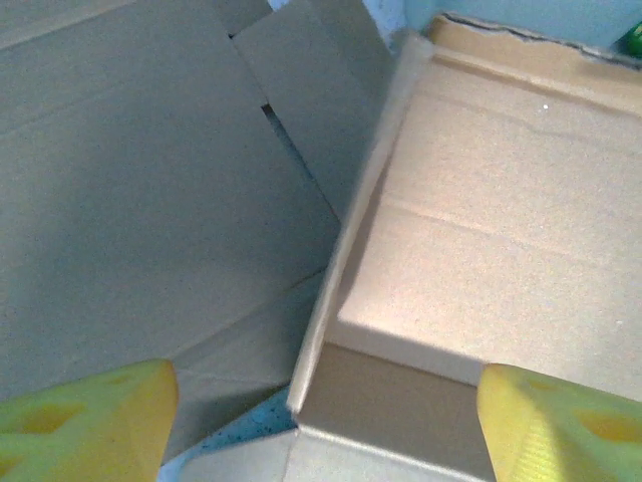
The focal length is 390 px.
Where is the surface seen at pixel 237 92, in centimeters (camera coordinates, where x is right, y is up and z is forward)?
(-5.5, 9.7, 25.5)

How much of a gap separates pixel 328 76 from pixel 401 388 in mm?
208

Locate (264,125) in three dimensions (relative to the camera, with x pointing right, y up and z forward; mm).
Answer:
(-37, 75, 252)

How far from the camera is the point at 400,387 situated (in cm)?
22.0

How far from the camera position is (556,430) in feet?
0.207

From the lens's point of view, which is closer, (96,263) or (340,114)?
(96,263)

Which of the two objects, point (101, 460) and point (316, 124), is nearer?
point (101, 460)

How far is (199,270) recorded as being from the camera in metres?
0.226

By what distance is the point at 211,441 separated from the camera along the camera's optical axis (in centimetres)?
20.9

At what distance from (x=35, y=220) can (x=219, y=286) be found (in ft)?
0.375

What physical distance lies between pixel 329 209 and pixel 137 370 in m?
0.175

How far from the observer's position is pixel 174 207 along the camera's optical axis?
233 millimetres

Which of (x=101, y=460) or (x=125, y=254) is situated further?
(x=125, y=254)

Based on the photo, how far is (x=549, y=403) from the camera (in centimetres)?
7.0

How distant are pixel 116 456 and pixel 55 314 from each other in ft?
0.598

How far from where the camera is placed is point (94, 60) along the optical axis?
250 mm

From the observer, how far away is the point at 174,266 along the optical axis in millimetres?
225

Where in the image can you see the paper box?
(482, 231)
